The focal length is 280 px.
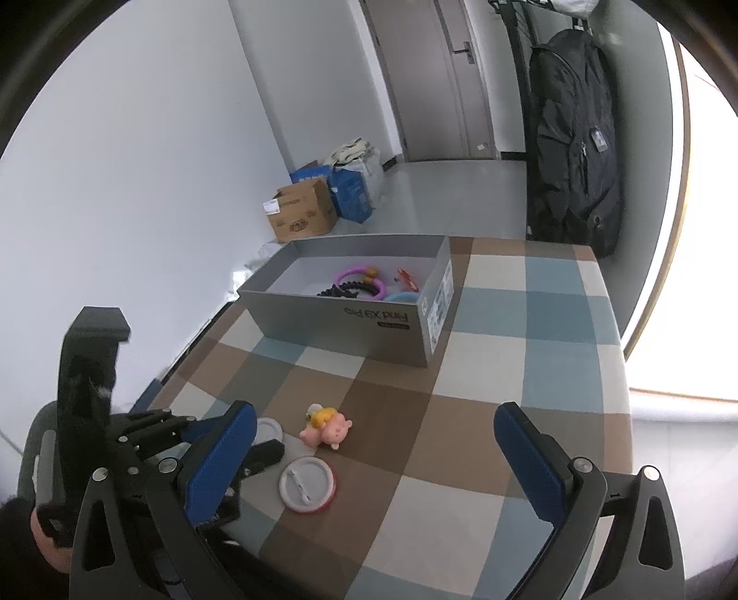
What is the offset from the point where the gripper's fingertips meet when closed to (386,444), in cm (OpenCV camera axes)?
(0.5, 4.4, 4.5)

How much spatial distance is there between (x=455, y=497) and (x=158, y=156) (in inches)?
47.85

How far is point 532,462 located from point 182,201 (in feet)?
3.917

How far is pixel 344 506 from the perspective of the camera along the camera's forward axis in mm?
146

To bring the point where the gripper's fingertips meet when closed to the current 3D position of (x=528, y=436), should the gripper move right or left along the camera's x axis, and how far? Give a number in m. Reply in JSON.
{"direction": "right", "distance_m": 0.048}

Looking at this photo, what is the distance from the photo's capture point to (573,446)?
0.436 feet

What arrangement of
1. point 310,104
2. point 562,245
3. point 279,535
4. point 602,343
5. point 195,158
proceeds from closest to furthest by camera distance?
point 279,535, point 602,343, point 562,245, point 195,158, point 310,104

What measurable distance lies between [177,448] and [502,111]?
2574 mm

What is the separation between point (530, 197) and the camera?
473 mm

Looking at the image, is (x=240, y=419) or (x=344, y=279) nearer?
(x=240, y=419)

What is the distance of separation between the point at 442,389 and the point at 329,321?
0.099 m

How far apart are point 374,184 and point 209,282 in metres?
1.036

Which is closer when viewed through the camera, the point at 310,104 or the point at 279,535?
the point at 279,535

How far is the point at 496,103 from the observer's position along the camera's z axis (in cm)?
161.0

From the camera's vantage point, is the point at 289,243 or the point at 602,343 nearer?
the point at 602,343

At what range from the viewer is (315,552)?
0.125m

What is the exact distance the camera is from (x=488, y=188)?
1.515 m

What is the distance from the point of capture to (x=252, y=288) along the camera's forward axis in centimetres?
26.6

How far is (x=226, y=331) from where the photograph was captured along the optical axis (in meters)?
0.313

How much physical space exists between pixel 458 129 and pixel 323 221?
66.09 inches

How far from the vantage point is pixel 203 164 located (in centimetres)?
85.0

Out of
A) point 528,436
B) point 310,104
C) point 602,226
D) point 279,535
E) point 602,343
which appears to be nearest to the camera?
point 528,436

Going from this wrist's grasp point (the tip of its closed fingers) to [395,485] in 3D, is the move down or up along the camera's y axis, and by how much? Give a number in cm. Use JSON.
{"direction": "down", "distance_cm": 6.2}

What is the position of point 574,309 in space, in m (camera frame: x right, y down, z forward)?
(0.177, -0.011, 0.210)

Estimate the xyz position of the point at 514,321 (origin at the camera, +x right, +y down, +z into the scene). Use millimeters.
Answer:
(117, 1, 222)

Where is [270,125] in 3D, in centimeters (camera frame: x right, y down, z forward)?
(-51.6, -94.9, 107.1)

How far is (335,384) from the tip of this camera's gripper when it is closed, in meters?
0.099
